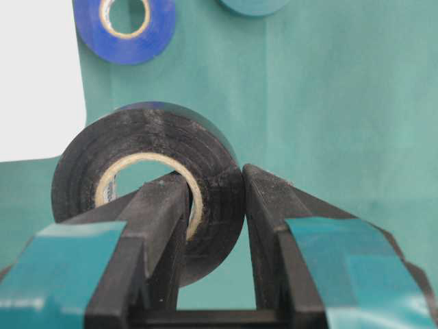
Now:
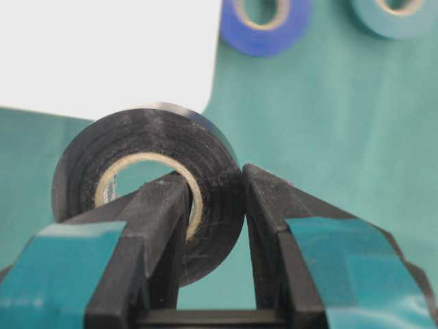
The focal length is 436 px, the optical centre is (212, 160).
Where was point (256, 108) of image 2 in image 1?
hidden
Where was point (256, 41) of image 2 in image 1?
[126, 52]
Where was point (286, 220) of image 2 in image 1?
on the gripper
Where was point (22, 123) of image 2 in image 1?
out of view
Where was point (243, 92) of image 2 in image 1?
[133, 103]
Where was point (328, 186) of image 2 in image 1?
hidden
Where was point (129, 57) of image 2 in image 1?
[15, 97]
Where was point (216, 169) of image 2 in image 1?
moved
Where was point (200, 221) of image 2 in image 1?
moved
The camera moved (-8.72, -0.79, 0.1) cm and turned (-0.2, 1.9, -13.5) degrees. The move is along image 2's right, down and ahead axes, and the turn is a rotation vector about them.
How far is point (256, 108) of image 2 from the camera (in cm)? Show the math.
Same point in image 1: hidden, so can't triangulate
Depth by eye ≈ 35.1 cm
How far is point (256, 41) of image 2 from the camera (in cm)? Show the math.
Same point in image 1: (126, 52)
Lens distortion: small
Without the rotation = (126, 52) rotated by (0.2, -1.9, 13.5) degrees = (139, 31)
Shift in x = 139 − 256 = -117 px
Pixels from centre = 139 − 212 = -73 px
Depth = (focal length × move right − pixels from centre × move ahead) ÷ shift = (436 × (-8.72) − (-73) × 0.1) ÷ (-117) = (-3801.92 − (-7.3)) ÷ (-117) = -3794.62 ÷ (-117) = 32.4 cm
